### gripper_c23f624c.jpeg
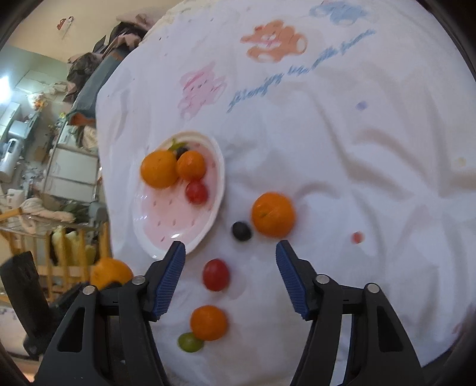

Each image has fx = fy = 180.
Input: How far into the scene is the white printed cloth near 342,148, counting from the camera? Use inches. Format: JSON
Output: {"result_in": 5.9}
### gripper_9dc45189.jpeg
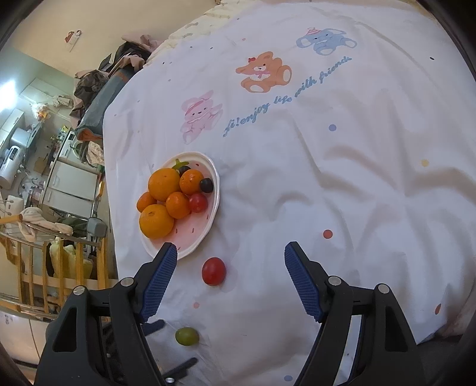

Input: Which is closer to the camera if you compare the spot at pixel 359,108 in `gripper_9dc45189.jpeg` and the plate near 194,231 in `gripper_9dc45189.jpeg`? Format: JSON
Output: {"result": "spot at pixel 359,108 in `gripper_9dc45189.jpeg`"}
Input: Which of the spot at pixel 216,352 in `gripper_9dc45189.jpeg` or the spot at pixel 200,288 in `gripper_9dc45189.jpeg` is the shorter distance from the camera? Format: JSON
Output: {"result": "spot at pixel 216,352 in `gripper_9dc45189.jpeg`"}
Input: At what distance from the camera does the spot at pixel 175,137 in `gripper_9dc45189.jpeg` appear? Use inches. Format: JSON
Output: {"result_in": 15.2}
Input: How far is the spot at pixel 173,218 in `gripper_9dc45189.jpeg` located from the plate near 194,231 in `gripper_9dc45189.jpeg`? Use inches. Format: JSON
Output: {"result_in": 1.8}
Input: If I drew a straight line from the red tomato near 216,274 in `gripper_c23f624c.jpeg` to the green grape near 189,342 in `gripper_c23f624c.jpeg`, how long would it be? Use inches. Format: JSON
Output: {"result_in": 4.2}
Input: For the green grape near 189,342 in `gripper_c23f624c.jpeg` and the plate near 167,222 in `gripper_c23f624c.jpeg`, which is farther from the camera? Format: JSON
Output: {"result": "plate"}
